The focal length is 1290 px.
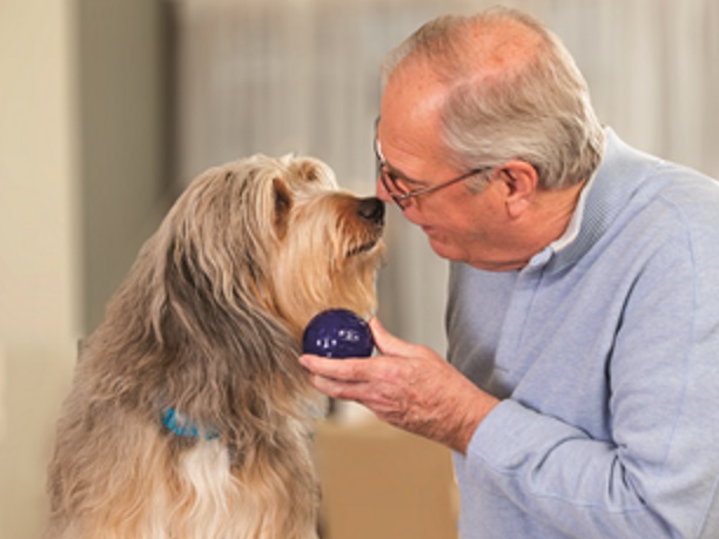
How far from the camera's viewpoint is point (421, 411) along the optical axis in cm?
138

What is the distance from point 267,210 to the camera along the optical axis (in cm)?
146

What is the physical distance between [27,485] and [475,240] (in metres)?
4.64

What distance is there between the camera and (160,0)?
251 inches

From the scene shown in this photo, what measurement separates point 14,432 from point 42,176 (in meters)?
1.11

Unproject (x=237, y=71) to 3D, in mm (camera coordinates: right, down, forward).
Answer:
(-578, -946, 6191)

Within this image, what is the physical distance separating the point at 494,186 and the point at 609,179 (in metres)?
0.15

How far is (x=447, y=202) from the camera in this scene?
1.43 meters

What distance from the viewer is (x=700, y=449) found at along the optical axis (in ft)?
4.25

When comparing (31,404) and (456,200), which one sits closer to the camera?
(456,200)

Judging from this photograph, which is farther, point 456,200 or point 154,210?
point 154,210

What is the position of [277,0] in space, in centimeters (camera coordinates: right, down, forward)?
(-38, -125, 603)

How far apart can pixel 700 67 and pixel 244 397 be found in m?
4.21

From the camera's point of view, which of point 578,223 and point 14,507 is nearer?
point 578,223

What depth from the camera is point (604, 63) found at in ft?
17.7

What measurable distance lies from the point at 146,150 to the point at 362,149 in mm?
1120

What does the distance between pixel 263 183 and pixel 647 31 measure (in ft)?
13.7

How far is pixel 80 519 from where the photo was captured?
55.2 inches

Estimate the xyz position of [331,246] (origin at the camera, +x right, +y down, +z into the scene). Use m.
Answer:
(-0.03, -0.03, 1.47)

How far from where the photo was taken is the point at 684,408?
1303 millimetres

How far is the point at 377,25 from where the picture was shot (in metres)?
5.85
